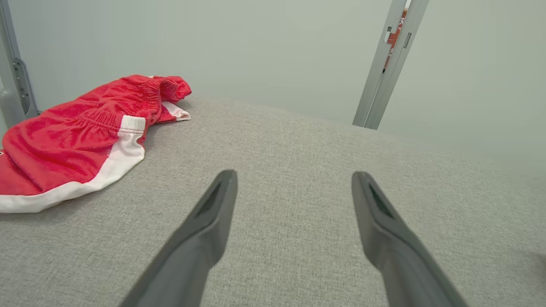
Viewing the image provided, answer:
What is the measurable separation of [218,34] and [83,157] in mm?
561

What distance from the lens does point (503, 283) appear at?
8.77 inches

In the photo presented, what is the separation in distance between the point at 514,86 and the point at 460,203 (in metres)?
0.57

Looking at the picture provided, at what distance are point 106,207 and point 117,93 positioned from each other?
16.8 centimetres

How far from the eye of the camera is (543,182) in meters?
0.40

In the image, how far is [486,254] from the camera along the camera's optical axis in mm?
248

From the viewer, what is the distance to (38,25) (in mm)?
794

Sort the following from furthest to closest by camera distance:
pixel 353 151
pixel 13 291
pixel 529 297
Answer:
pixel 353 151, pixel 529 297, pixel 13 291

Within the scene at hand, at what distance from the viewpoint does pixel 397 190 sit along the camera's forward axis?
31.2 cm

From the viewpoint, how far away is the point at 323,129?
0.43 metres

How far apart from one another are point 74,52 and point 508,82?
1.16 m

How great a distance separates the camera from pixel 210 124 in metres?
0.39

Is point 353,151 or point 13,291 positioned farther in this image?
point 353,151

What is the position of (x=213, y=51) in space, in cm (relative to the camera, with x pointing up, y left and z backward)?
(26.6, 15.3, -75.7)

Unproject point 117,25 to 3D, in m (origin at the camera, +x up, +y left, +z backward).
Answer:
(0.338, 0.409, -0.765)

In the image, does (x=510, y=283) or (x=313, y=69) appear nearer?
(x=510, y=283)

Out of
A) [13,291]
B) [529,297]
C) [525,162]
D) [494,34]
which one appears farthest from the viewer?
[525,162]

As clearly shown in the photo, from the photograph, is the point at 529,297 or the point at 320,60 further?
the point at 320,60

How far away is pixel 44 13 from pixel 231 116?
2.403 ft

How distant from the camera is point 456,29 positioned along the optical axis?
2.080ft

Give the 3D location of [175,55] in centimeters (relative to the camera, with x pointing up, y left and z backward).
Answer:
(26.3, 25.9, -78.0)

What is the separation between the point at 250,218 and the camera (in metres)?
0.25

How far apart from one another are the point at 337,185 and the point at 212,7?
599 millimetres
